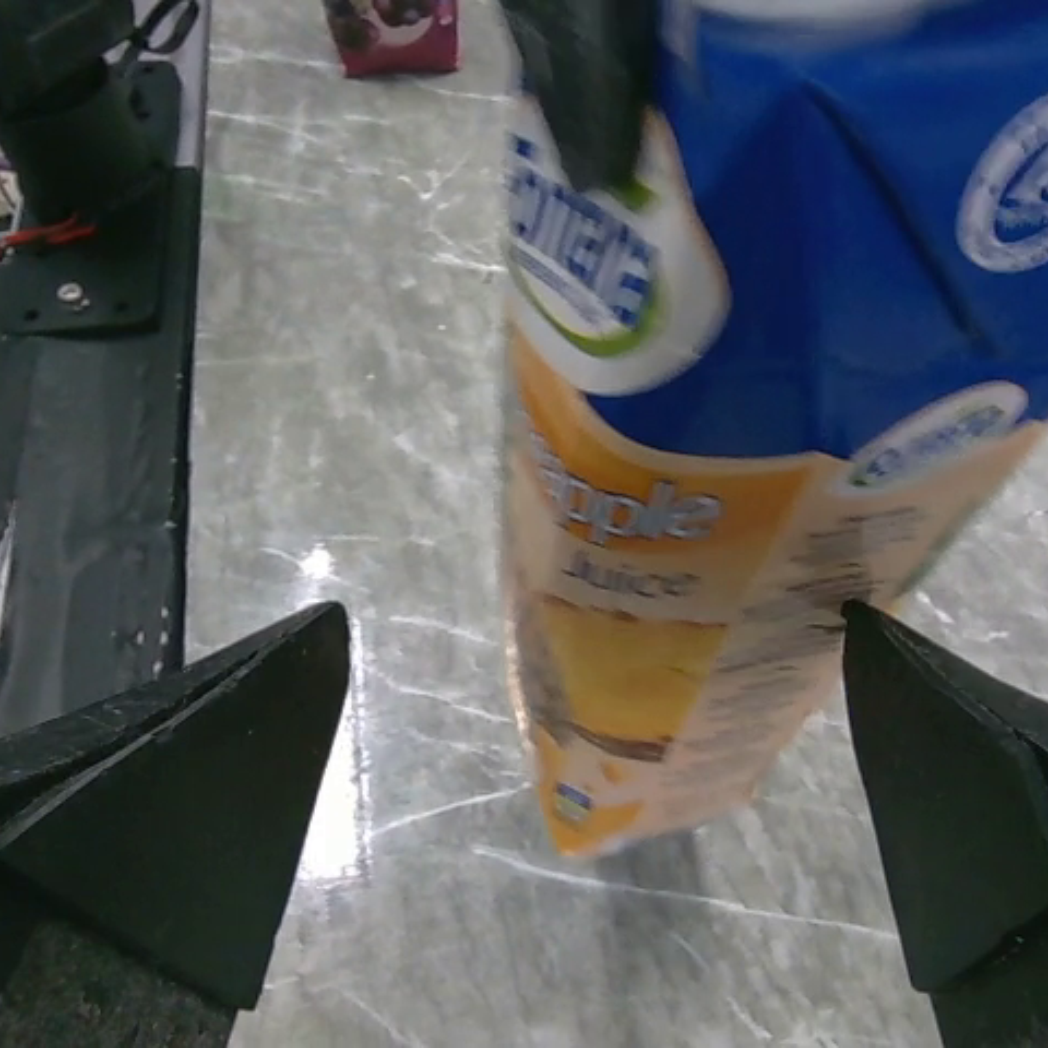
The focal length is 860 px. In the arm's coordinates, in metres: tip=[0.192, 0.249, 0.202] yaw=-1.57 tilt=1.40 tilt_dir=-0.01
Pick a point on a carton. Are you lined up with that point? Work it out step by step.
Carton: pixel (795, 339)
Where the gripper would land if lowered vertically: (590, 626)
Error right in the image ≈ 0.019 m
Error up in the image ≈ 0.001 m
Image right, in the arm's axes = (cos(yaw), sin(yaw)) = (cos(-1.57), sin(-1.57)) = (0.001, -1.000)
Image up, in the arm's axes = (-sin(yaw), cos(yaw)) = (1.000, 0.001)
Move = error right · image right + error up · image up = 0.019 · (0.001, -1.000) + 0.001 · (1.000, 0.001) = (0.001, -0.019) m
Goal = tip + move = (0.192, 0.249) + (0.001, -0.019) = (0.193, 0.230) m
Length of the move = √(0.001² + (-0.019)²) = 0.019 m
Lined up (within 0.02 m)? 0.019 < 0.02, so yes
